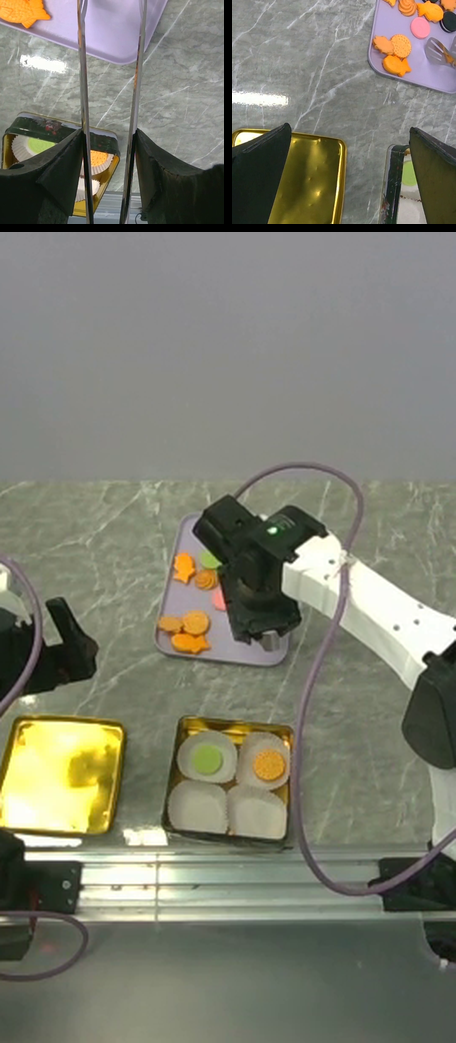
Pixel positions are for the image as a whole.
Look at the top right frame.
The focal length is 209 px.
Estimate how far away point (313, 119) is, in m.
0.345
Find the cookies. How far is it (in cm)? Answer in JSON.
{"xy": [420, 27], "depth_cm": 42.9}
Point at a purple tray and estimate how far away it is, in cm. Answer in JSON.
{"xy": [422, 74], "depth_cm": 42.5}
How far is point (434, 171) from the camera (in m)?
0.101
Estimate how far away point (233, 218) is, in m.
0.083
